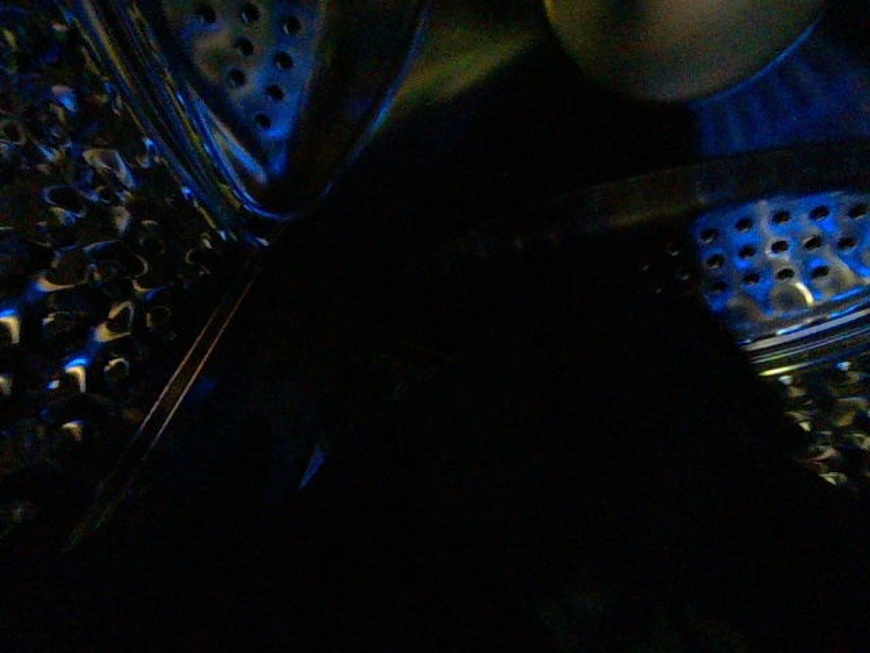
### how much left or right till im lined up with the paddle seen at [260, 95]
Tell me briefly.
Around 4.0 in left.

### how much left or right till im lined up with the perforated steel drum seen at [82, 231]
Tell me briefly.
Around 6.6 in left.

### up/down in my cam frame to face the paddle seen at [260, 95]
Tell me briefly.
Up from the camera's view.

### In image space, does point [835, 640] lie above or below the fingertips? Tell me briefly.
In the 2D image, point [835, 640] is below the fingertips.

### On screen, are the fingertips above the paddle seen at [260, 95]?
No.

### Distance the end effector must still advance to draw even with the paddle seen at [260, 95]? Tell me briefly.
Roughly 9.1 in.

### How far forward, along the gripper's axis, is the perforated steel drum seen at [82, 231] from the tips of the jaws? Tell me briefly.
6.0 in from the fingertips.

